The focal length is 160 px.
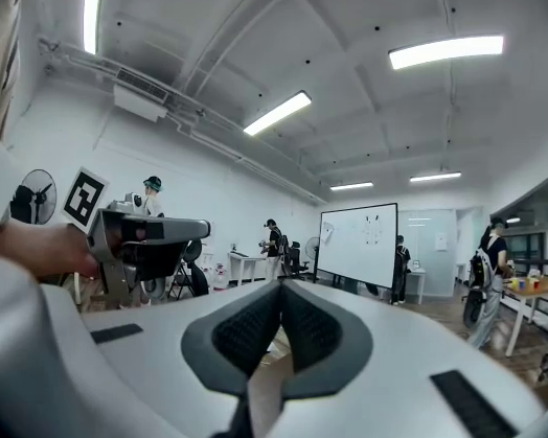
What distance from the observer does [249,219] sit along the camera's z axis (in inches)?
152.25

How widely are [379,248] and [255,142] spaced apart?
3.44 meters

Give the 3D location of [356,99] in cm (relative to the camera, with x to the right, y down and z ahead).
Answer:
(142.8, -207.0, 210.1)

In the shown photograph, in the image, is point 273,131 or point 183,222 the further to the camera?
point 273,131

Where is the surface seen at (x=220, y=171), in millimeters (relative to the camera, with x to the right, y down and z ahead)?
(-1213, -1035, 3341)

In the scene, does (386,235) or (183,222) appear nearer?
(183,222)

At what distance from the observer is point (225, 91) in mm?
2295

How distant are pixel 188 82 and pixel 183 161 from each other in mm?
1472

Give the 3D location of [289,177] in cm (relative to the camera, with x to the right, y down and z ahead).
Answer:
(43.5, -120.6, 442.7)

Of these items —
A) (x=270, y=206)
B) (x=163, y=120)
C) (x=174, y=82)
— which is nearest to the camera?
(x=174, y=82)

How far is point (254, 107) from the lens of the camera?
8.742 feet

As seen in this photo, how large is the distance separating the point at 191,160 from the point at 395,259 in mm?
3645

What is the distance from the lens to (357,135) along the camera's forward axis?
119.10 inches

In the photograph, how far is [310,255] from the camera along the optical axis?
5.08m

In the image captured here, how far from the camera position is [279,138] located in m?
3.69

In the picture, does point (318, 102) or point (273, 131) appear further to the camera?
point (273, 131)

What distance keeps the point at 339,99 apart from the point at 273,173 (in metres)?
2.10

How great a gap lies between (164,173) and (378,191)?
5561 millimetres

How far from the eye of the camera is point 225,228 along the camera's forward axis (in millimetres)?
3411

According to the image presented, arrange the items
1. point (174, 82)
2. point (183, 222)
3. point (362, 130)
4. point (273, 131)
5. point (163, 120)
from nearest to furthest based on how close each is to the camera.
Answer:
point (183, 222)
point (174, 82)
point (163, 120)
point (362, 130)
point (273, 131)

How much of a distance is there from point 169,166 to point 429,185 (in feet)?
20.36

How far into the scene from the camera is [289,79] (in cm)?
197.0

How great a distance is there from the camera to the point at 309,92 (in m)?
2.17
